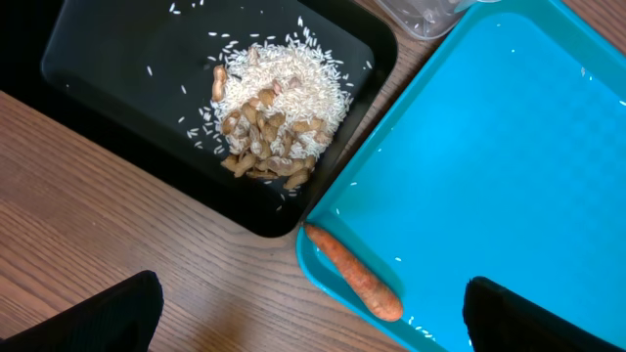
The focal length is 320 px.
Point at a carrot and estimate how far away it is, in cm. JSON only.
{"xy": [381, 301], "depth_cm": 27.9}
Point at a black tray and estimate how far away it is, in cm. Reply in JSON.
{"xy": [94, 91], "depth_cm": 27.3}
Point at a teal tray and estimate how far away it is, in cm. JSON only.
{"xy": [476, 192], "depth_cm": 28.3}
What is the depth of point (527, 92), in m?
0.265
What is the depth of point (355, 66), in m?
0.264
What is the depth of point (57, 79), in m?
0.271
